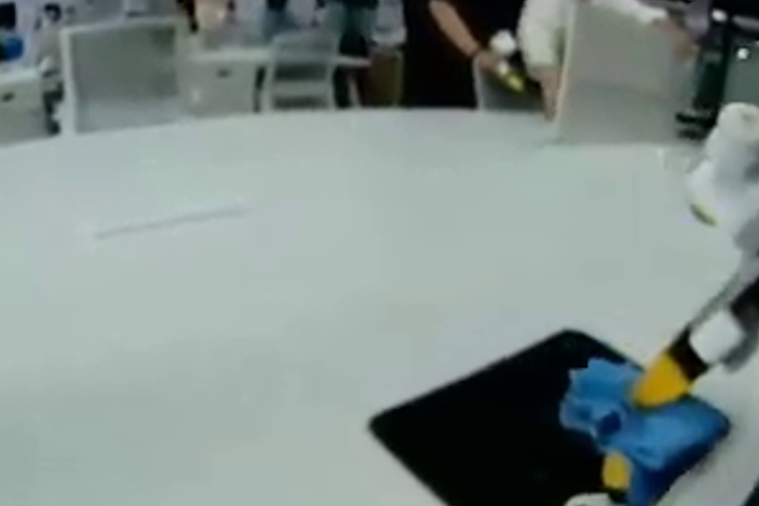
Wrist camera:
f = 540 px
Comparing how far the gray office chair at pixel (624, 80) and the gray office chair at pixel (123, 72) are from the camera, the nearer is the gray office chair at pixel (624, 80).
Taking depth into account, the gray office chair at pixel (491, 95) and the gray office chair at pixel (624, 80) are 47.5 cm apart.
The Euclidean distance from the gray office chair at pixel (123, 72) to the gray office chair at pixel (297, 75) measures 163.6 cm.
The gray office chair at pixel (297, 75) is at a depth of 312.0 cm.
